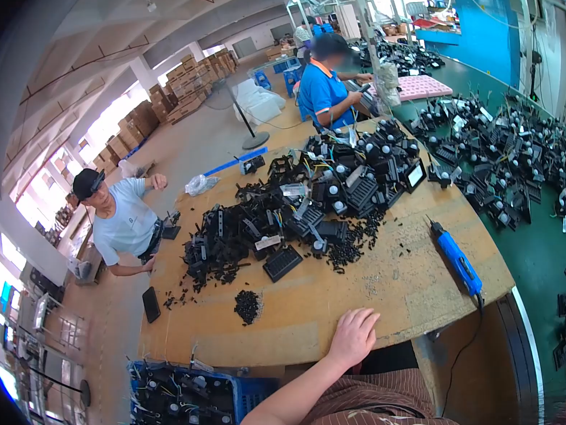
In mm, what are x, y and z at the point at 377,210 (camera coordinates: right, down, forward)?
(290, -6, 640)

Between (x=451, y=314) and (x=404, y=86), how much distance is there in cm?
141.4

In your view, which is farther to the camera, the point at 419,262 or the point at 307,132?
the point at 307,132

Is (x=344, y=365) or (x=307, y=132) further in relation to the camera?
(x=307, y=132)

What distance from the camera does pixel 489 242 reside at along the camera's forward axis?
1.375 ft

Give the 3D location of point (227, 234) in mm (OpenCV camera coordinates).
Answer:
(-194, 76, 764)

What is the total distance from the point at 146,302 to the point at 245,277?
0.478 m

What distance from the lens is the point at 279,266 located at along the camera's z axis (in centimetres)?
63.0

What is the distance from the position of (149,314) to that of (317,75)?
145.5cm

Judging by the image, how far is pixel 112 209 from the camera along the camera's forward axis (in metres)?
0.987

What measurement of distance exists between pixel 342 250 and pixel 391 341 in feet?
0.935

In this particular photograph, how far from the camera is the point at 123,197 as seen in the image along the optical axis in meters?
1.048

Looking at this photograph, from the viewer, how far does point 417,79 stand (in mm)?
1167

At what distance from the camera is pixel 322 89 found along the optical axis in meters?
1.118

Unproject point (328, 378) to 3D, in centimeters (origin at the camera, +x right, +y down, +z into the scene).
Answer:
(8.3, 32.7, 34.5)

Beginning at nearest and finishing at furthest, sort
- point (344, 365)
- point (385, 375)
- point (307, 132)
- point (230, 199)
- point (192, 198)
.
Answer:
point (344, 365)
point (385, 375)
point (230, 199)
point (192, 198)
point (307, 132)

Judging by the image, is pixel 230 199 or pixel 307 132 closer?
pixel 230 199

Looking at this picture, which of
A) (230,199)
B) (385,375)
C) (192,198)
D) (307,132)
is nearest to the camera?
(385,375)

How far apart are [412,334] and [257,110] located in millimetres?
3642

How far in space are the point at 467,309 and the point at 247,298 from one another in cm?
59.4

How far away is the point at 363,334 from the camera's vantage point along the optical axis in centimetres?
39.6

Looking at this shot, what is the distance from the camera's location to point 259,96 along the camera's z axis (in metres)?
3.531

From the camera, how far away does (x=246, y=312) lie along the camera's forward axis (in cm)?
58.4
